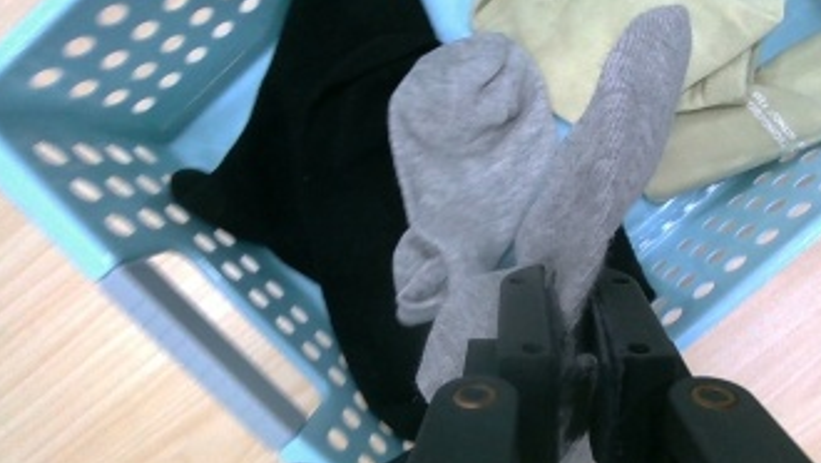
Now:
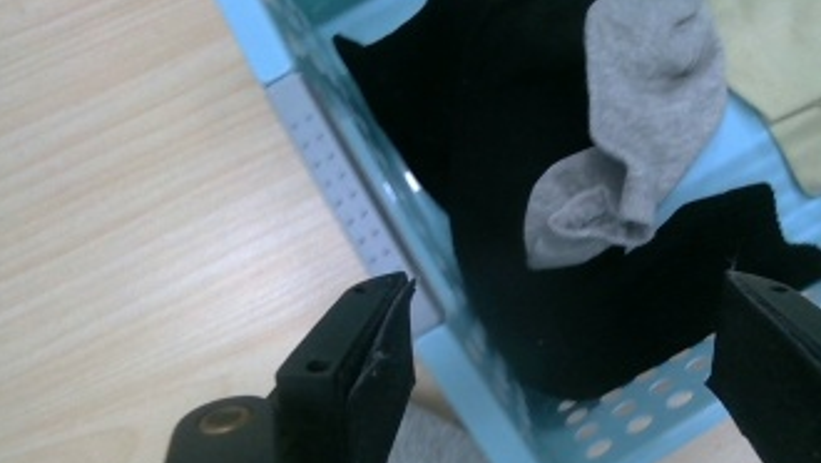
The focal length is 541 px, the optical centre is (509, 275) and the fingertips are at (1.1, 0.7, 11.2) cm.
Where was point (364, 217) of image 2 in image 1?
[223, 384]
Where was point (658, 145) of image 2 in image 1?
[485, 207]
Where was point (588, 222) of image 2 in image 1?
[431, 293]
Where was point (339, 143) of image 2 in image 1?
[173, 314]
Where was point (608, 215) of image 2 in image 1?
[445, 285]
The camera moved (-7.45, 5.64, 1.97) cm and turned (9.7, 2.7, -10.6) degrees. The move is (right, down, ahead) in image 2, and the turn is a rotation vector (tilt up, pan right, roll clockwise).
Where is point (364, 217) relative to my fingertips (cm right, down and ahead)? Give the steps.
Match in image 1: (223, 384)
Lens distortion: small
Without the rotation = (223, 384) rotated by (-9.7, -2.7, 10.6) degrees = (151, 425)
Disparity in x = 151 - 364 = -213 px
Pixels from centre = 151 - 509 = -358 px
Depth = (focal length · move right - pixels from centre · move ahead) / disparity = (541 · (-7.45) - (-358) · 1.97) / (-213) = (-4030.45 - (-705.26)) / (-213) = -3325.19 / (-213) = 15.6 cm
Right of the camera = (x - centre x) · depth / focal length = (364 - 509) · 15.6 / 541 = -4.2 cm
Down from the camera = (y - centre y) · depth / focal length = (217 - 275) · 15.6 / 541 = -1.7 cm
Offset = (right, down, depth) - fingertips = (-4.2, -1.7, 15.6) - (1.1, 0.7, 11.2) = (-5.3, -2.4, 4.4) cm
Would the fingertips close on that exact spot? no
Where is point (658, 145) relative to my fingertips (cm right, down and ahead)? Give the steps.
Match in image 1: (485, 207)
Lens distortion: small
Without the rotation = (485, 207) rotated by (-9.7, -2.7, 10.6) degrees = (464, 293)
Disparity in x = 464 - 658 = -194 px
Pixels from centre = 464 - 509 = -45 px
Depth = (focal length · move right - pixels from centre · move ahead) / disparity = (541 · (-7.45) - (-45) · 1.97) / (-194) = (-4030.45 - (-88.65)) / (-194) = -3941.8 / (-194) = 20.3 cm
Right of the camera = (x - centre x) · depth / focal length = (658 - 509) · 20.3 / 541 = 5.6 cm
Down from the camera = (y - centre y) · depth / focal length = (145 - 275) · 20.3 / 541 = -4.9 cm
Offset = (right, down, depth) - fingertips = (5.6, -4.9, 20.3) - (1.1, 0.7, 11.2) = (4.5, -5.6, 9.1) cm
Would the fingertips close on that exact spot? no
